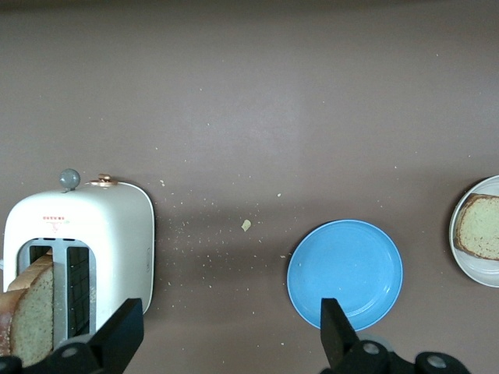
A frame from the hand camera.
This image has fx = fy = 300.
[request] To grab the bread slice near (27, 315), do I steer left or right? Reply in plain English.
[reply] It's left for the bread slice near (27, 315).
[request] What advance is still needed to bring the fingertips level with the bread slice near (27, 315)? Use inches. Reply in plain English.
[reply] It's 5.4 inches.
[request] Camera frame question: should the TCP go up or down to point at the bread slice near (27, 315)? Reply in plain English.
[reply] Shift down.
